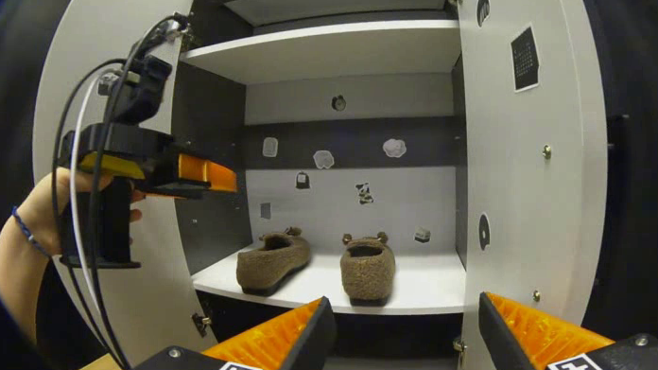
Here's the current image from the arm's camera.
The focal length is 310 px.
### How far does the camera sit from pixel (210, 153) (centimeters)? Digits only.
61.3

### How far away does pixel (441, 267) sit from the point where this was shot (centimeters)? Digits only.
53.1

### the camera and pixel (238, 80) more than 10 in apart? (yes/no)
yes

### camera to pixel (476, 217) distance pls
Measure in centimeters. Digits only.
31.3

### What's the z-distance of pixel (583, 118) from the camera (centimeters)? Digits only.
9.6

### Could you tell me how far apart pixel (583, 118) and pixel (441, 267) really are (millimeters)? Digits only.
496

